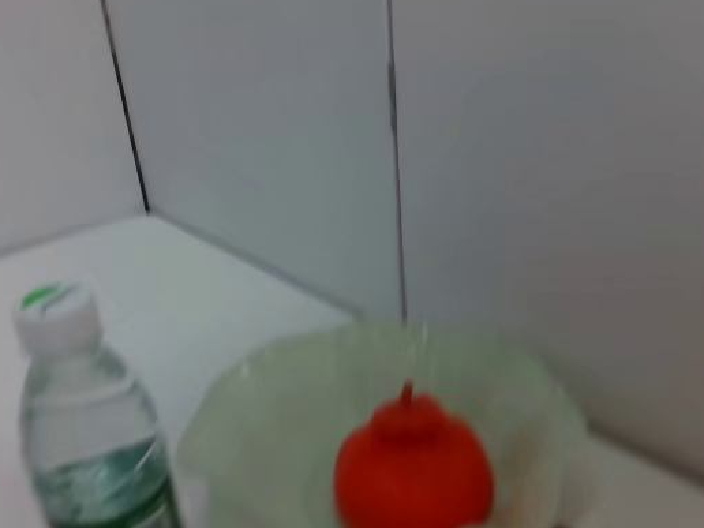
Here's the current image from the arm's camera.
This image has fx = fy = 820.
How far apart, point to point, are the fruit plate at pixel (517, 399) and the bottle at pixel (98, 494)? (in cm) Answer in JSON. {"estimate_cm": 24.6}
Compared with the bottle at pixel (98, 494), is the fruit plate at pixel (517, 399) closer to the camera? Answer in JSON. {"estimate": false}
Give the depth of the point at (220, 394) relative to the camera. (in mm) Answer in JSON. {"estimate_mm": 486}
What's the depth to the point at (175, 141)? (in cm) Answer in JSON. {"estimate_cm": 81.3}
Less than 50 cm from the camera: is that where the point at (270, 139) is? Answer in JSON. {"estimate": false}
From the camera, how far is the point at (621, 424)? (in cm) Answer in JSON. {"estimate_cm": 50.0}
